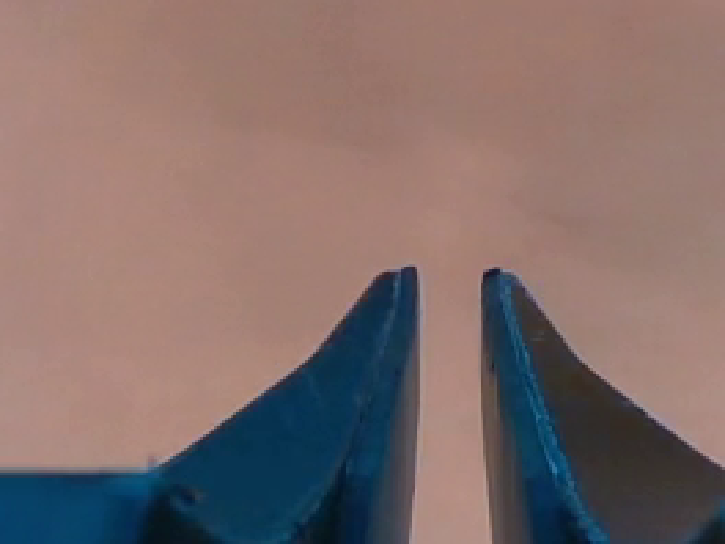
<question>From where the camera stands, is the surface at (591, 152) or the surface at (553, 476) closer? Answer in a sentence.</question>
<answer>I'd say the surface at (553, 476).</answer>
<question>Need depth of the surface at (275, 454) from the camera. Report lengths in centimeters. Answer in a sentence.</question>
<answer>It's 8.8 cm away.</answer>
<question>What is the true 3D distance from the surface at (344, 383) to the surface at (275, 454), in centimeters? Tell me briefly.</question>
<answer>roughly 2.0 cm</answer>
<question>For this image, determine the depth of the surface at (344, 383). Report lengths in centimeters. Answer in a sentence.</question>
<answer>That's 10.7 cm.</answer>
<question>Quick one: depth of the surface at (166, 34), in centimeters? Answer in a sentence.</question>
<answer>I'd estimate 16.2 cm.</answer>
